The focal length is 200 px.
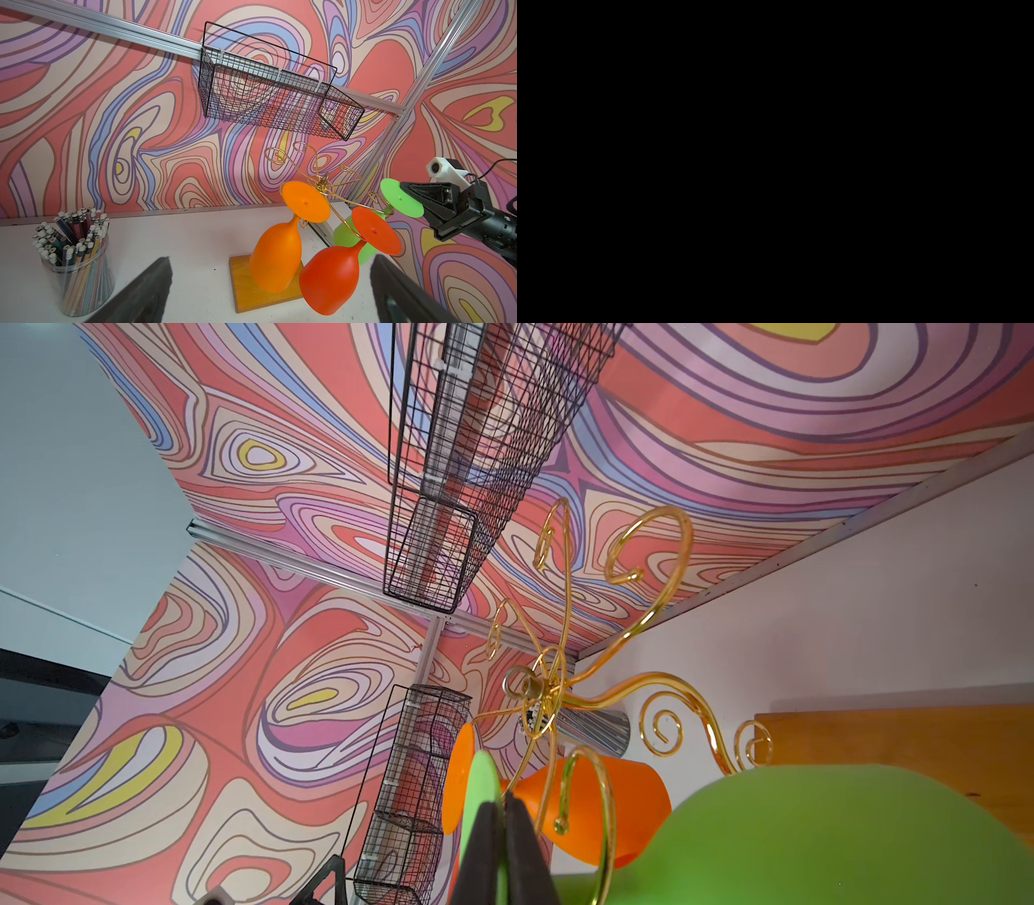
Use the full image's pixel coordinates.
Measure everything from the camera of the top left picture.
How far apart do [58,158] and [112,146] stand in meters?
0.11

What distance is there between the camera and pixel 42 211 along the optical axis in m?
0.53

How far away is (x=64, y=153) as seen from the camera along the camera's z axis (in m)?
0.48

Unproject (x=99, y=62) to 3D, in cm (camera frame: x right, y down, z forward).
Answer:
(-32.4, -19.0, 41.5)

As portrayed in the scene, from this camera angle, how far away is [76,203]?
55.1cm

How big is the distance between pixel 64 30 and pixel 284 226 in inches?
20.36

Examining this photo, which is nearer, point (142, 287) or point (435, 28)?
point (142, 287)

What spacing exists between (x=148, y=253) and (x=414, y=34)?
995mm

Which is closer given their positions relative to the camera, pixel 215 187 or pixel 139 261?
pixel 139 261

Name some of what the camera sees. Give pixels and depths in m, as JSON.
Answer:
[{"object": "pencil cup", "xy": [76, 259], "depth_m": 0.324}]

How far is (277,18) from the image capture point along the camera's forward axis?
1.579 ft

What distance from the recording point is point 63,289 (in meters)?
0.35

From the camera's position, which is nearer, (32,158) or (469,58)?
(32,158)

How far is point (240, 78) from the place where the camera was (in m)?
0.53

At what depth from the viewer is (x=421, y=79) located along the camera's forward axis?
2.293ft

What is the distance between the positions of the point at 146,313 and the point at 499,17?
3.221 ft

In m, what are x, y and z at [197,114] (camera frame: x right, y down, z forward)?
(-0.165, -0.119, 0.540)

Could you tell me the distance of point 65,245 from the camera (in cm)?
32.1
